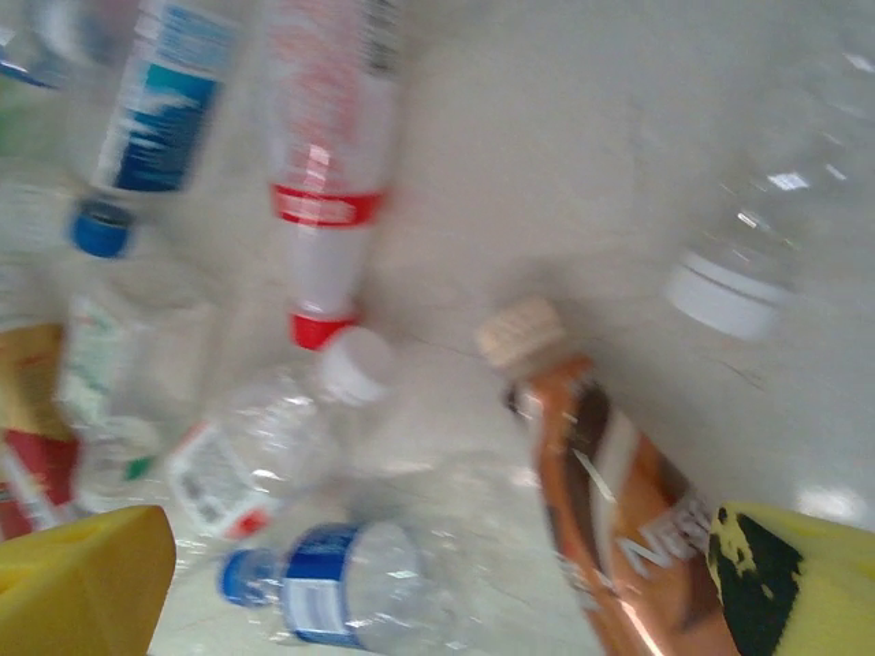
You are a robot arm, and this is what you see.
If the robot moves its gripper to the right, does the gripper move toward the bottle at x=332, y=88?
No
Please indicate whether the gripper jaws are to the right or left of the red label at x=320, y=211 in the image.
Right
Starting at the red label in the picture, would you move down or up to reach the bottle?
Up
Would 19 centimetres of travel straight ahead put the fingertips further forward than the bottle?
Yes
